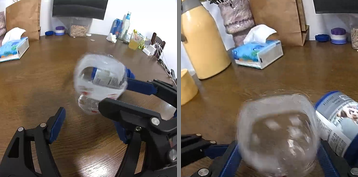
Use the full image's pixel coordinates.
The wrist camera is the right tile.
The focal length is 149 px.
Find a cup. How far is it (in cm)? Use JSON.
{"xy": [279, 135], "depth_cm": 10.8}
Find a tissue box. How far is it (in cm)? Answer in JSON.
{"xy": [258, 53], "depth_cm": 38.0}
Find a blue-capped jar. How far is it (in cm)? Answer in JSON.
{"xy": [351, 128], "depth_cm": 12.9}
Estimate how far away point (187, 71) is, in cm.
36.3
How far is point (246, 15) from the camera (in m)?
0.504
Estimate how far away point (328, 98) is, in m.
0.165
